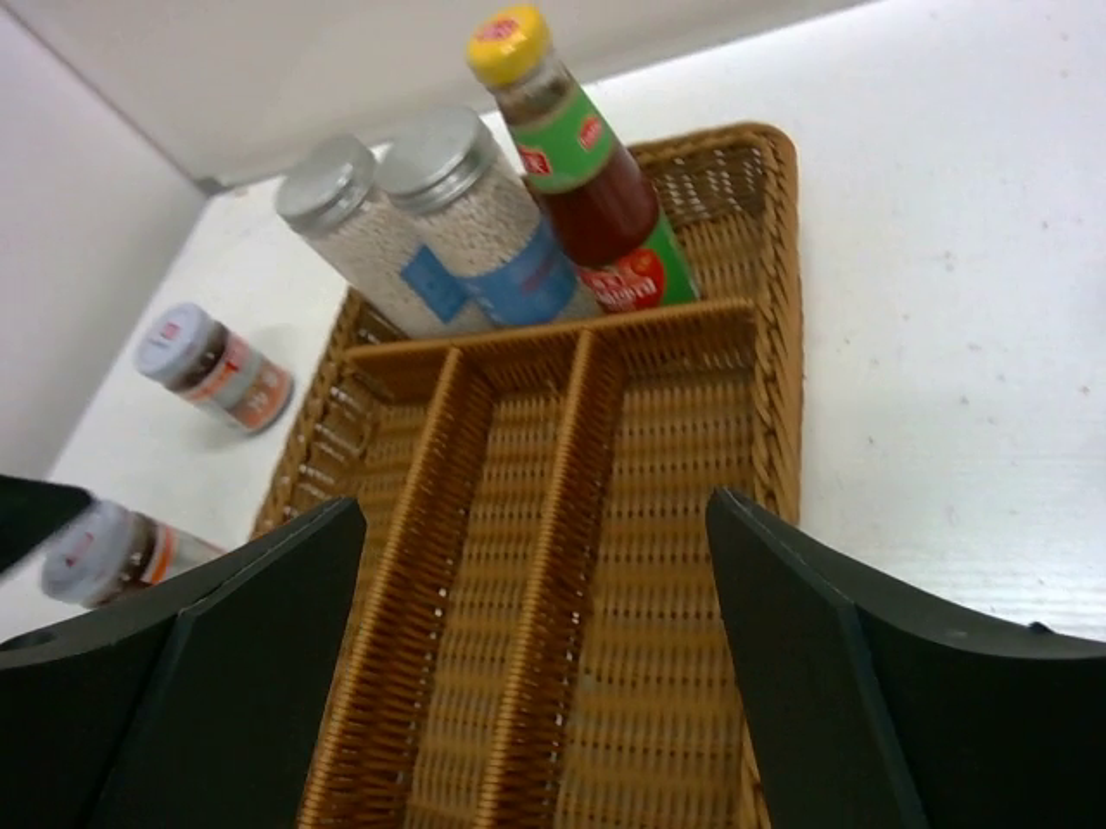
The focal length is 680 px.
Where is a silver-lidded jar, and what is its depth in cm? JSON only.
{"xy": [446, 173], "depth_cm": 30.2}
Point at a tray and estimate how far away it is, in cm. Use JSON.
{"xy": [536, 674], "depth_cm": 28.4}
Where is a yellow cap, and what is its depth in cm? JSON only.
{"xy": [508, 44], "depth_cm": 24.9}
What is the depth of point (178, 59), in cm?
69.4
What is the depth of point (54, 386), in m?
0.72
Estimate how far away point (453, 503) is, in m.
0.38
